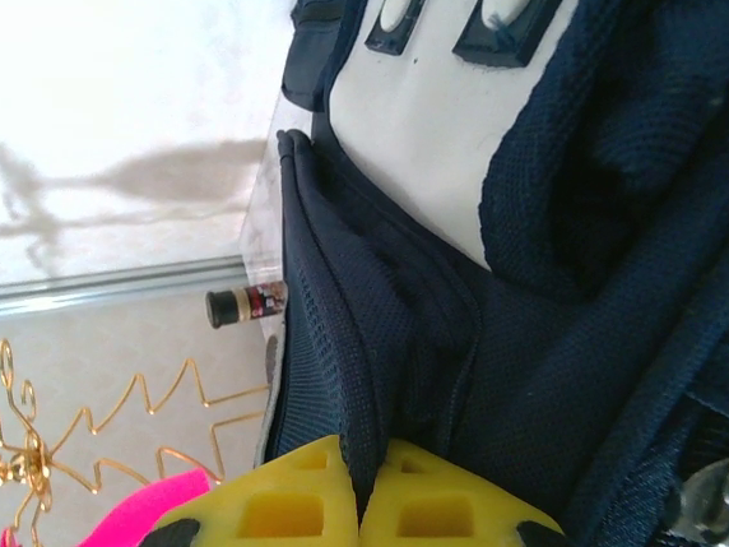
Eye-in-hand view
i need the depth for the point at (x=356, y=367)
0.080m.
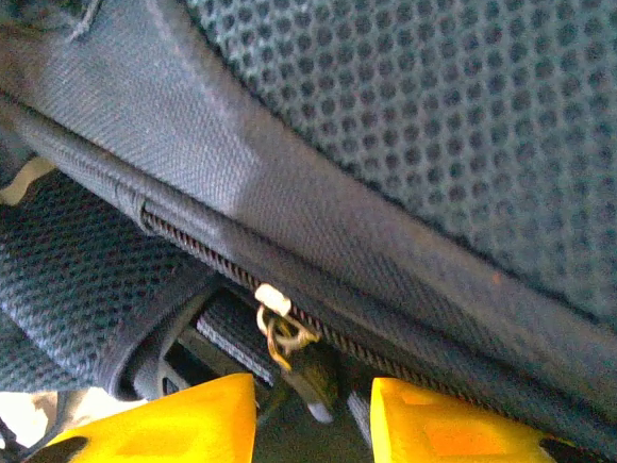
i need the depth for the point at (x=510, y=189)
0.063m.
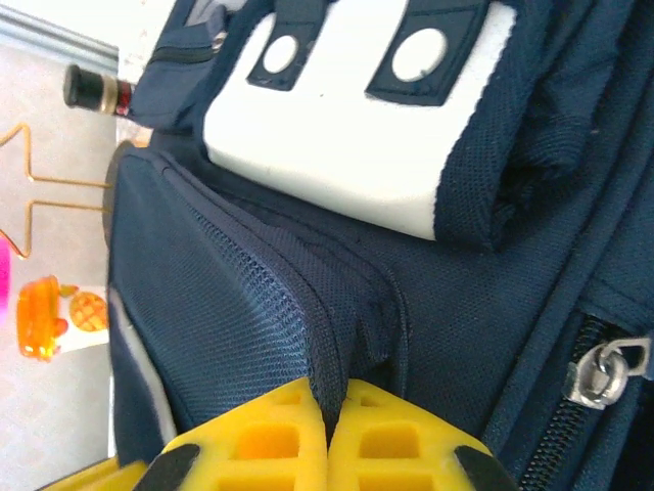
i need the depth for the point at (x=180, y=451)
0.062m.
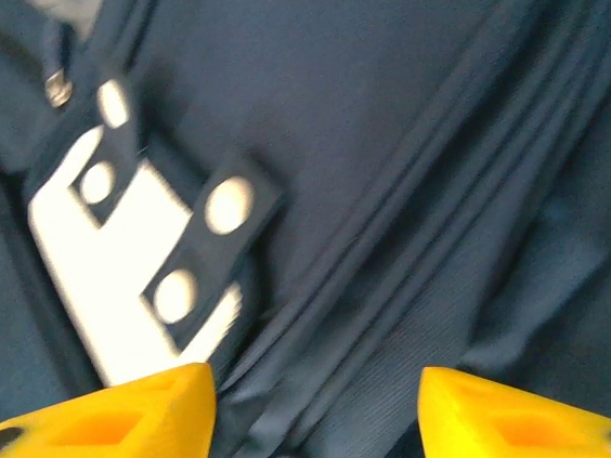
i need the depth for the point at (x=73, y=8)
0.192m.
